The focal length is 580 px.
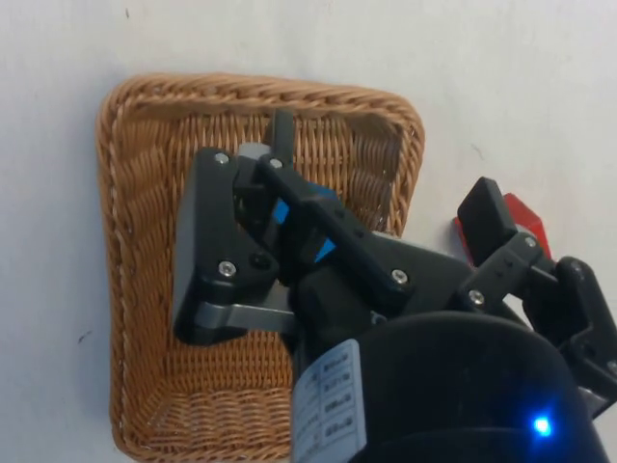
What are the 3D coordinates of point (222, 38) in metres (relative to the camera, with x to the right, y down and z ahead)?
(-0.056, -0.129, 0.375)

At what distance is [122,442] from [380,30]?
13.63 inches

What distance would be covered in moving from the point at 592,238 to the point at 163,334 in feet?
1.18

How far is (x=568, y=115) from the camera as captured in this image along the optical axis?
0.44 meters

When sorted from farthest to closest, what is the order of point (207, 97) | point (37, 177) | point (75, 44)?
point (37, 177) > point (75, 44) > point (207, 97)

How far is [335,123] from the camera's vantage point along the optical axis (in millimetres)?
397

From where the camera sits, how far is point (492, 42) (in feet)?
1.32

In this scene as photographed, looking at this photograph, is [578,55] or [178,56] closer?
[178,56]

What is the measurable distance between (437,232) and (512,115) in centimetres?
10.4

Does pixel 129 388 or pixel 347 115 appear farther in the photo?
pixel 129 388

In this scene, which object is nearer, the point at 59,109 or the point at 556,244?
the point at 59,109

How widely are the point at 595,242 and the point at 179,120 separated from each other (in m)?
0.35

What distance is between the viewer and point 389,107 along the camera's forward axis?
344 mm

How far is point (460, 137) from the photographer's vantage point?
0.43m

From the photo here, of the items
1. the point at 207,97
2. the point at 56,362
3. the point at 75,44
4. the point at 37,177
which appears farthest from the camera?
the point at 56,362

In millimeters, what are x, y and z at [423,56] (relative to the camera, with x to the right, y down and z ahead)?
(77, -125, 399)

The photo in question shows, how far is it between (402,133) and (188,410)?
286mm

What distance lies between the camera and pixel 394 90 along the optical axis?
0.41 metres

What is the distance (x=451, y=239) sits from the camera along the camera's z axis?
18.67 inches

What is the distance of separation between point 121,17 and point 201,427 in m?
0.31

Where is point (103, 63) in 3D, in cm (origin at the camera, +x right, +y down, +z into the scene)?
(-13.0, -11.2, 37.2)

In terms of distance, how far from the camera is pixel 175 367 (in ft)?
1.55

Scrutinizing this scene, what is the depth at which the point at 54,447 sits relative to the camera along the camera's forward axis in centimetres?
51.4
